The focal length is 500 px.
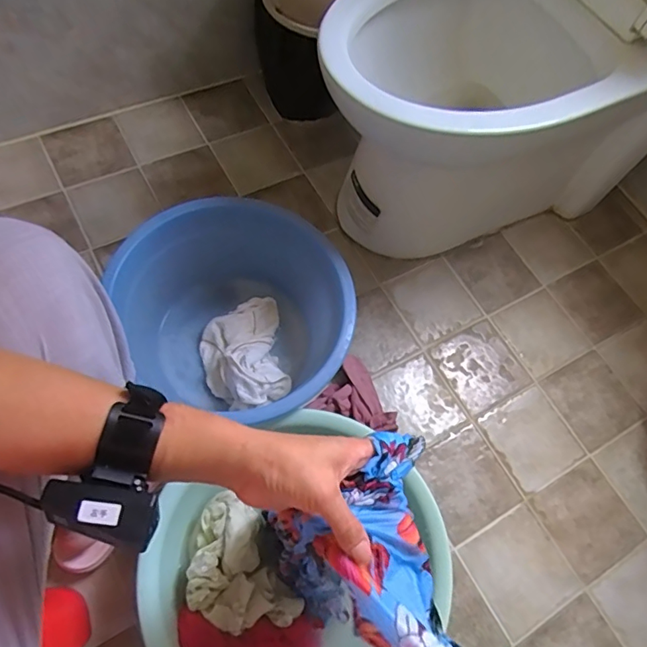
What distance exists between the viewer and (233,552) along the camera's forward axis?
0.637 m

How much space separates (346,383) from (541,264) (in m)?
0.499

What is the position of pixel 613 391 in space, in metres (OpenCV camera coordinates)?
(0.539, 0.126, 0.930)

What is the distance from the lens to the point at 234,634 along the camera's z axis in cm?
59.3

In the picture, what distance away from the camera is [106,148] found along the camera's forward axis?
3.526 ft

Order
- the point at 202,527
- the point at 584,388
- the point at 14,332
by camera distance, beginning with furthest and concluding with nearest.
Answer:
the point at 584,388
the point at 202,527
the point at 14,332

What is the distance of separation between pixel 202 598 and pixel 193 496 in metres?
0.133

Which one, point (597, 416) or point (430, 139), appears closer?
point (430, 139)

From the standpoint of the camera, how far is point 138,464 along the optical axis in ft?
1.058

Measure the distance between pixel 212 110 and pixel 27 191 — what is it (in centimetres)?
44.1

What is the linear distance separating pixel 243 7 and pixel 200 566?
1.042 metres

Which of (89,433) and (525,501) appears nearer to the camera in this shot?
(89,433)

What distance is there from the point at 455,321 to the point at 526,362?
15.1 cm

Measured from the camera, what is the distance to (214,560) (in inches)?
25.05

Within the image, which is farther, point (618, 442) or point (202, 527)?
point (618, 442)

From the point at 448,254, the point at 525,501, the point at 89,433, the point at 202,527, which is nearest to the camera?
the point at 89,433

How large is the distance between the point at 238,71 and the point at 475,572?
1.137 metres

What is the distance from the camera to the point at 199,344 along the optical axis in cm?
85.8

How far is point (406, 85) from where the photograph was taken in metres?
0.842

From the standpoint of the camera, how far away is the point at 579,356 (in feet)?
3.129

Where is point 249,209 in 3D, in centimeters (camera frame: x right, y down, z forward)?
(-12.0, -18.4, 80.5)

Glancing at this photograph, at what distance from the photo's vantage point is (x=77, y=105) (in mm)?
1011

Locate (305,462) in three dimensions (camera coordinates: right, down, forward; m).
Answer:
(-0.012, 0.095, 0.335)
